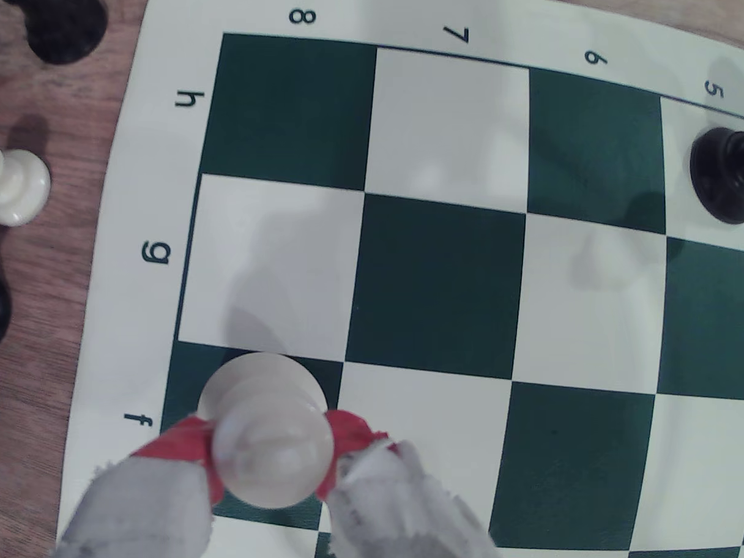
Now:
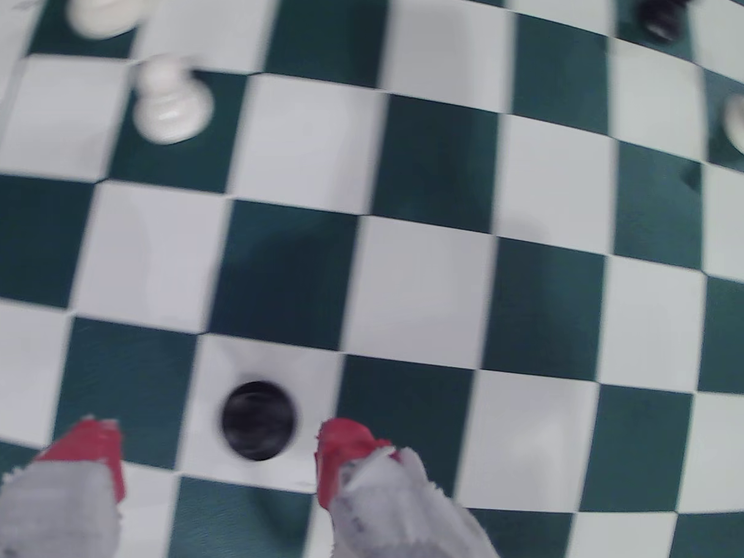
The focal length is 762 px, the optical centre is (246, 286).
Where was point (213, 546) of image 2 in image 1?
out of view
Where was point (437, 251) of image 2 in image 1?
out of view
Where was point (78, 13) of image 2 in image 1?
[244, 479]
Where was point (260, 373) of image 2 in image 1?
out of view
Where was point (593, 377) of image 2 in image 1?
out of view
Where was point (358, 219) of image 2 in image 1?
out of view
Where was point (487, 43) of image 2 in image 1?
[738, 478]
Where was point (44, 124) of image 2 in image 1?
out of view
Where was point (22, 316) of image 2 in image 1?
out of view
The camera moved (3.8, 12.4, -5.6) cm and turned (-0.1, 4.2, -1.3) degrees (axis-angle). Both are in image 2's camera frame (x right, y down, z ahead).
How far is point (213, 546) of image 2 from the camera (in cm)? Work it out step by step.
Match in image 1: out of view, so can't triangulate
Depth by eye ≈ 19.1 cm
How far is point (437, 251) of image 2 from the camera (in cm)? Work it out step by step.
Match in image 1: out of view, so can't triangulate
Depth by eye ≈ 20.0 cm
